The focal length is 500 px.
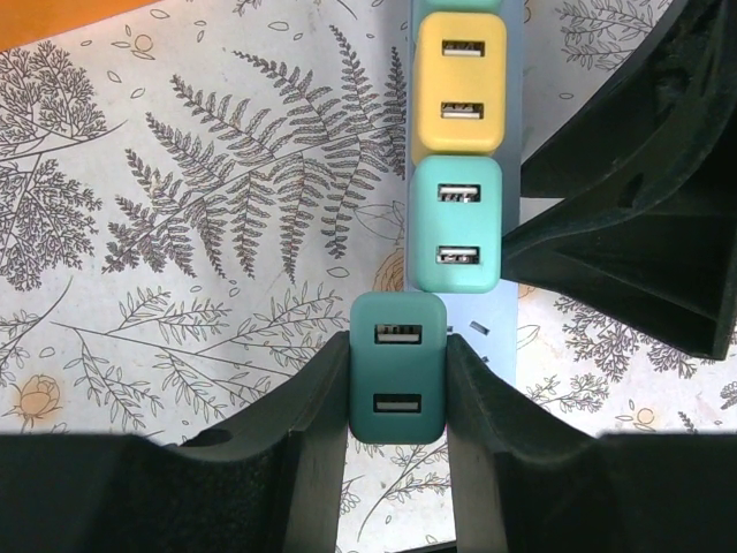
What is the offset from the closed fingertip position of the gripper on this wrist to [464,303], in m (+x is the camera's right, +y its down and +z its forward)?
(0.027, -0.010, 0.038)

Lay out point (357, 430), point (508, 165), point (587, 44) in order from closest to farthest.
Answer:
point (357, 430), point (508, 165), point (587, 44)

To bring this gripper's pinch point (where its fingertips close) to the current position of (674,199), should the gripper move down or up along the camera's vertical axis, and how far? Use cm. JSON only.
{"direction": "up", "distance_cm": 3.7}

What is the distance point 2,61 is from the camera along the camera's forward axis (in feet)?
0.736

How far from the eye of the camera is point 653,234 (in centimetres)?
12.5

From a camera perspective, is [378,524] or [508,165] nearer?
[508,165]

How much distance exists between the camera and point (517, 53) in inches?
7.22

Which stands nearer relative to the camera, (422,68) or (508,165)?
(422,68)

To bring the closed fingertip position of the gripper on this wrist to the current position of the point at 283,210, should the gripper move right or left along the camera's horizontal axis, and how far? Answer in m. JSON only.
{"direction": "left", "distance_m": 0.046}

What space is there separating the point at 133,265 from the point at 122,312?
21 mm

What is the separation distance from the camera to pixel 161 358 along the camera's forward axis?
0.732 feet

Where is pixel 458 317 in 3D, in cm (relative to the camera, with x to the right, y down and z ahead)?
(3.5, 1.6, 18.7)

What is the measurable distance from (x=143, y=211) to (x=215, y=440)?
17.3cm

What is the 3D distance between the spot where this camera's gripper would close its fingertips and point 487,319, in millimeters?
53

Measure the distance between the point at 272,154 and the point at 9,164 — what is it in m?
0.113

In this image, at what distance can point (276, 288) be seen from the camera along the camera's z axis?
219mm

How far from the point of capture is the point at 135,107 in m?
0.221

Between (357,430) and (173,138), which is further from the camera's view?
(173,138)

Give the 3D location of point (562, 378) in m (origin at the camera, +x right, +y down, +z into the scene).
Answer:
(0.086, 0.045, 0.212)

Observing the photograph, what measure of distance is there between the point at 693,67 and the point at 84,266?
0.780 ft

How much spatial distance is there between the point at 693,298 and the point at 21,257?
0.846 ft

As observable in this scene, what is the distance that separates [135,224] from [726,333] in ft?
0.729

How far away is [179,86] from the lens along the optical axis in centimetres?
22.0

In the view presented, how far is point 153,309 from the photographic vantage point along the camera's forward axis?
223 mm

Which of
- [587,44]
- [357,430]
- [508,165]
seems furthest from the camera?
[587,44]

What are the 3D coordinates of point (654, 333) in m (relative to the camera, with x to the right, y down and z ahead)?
(0.087, 0.017, 0.144)

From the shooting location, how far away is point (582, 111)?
0.160 m
